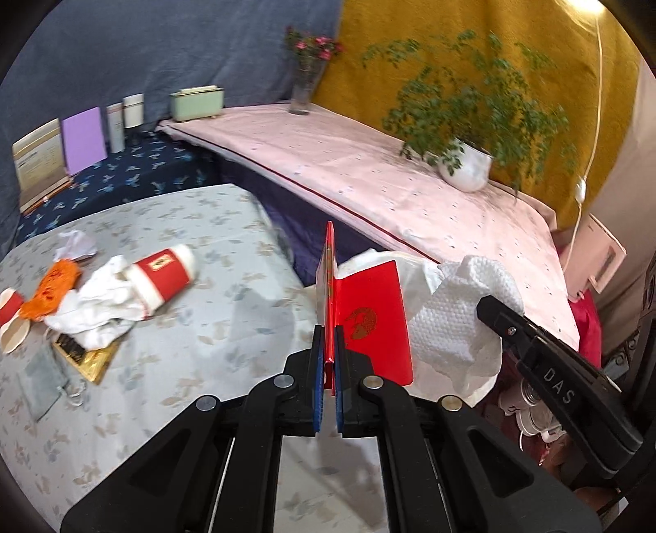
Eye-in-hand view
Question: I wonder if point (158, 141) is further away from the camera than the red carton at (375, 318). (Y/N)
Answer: Y

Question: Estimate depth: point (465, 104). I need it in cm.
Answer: approximately 52.1 cm

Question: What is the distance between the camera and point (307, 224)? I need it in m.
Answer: approximately 0.703 m

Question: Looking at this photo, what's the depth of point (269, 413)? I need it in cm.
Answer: approximately 6.3 cm

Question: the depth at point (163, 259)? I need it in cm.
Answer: approximately 24.3 cm

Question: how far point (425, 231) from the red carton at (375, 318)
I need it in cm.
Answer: approximately 31.6 cm

